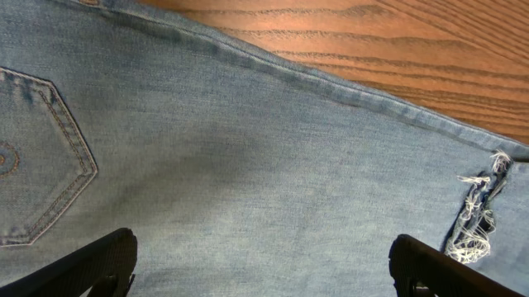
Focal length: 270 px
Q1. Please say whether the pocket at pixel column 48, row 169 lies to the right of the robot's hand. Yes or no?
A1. No

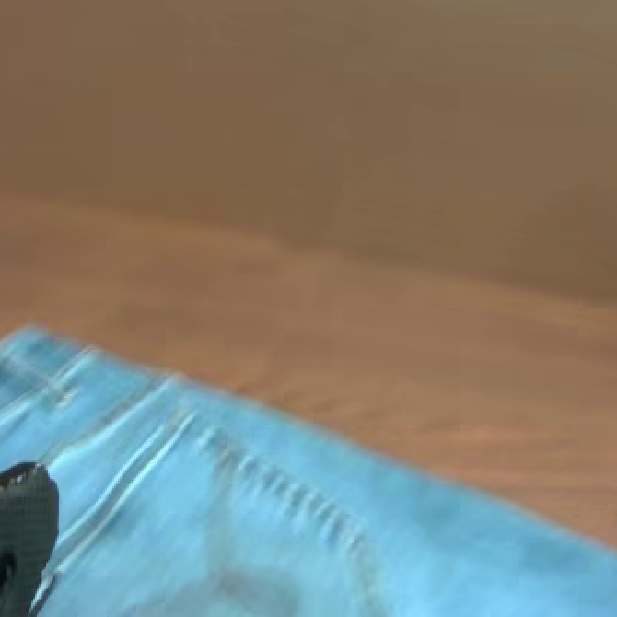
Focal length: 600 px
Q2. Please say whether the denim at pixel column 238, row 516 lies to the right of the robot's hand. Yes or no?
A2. No

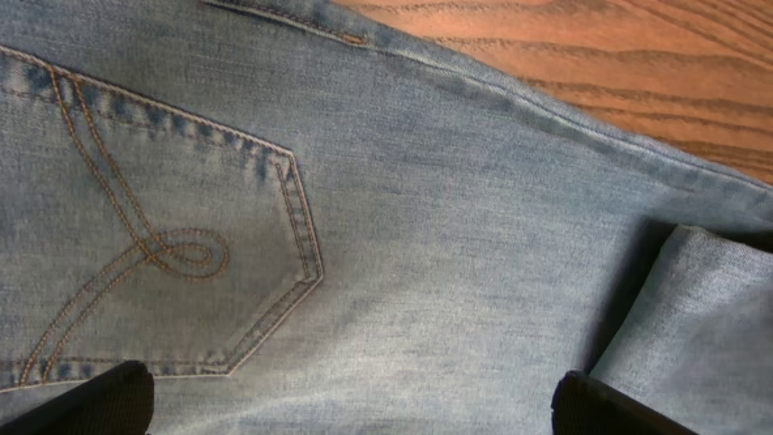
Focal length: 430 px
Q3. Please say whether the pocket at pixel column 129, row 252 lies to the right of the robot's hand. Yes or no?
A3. No

